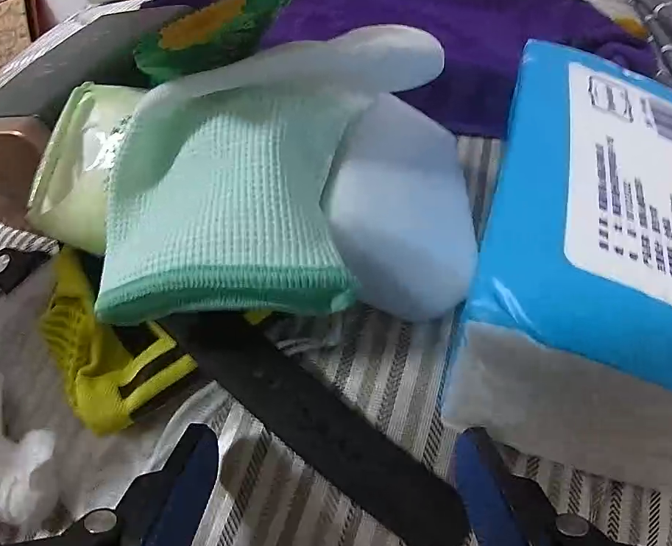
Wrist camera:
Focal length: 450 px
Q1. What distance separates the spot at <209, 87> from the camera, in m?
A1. 0.108 m

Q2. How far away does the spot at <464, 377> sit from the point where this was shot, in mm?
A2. 94 mm

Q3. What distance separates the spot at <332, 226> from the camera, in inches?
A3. 4.4 in

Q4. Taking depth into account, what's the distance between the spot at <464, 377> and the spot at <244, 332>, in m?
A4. 0.065 m

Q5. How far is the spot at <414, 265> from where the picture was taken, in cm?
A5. 12.0 cm

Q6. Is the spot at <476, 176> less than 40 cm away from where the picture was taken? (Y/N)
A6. Y

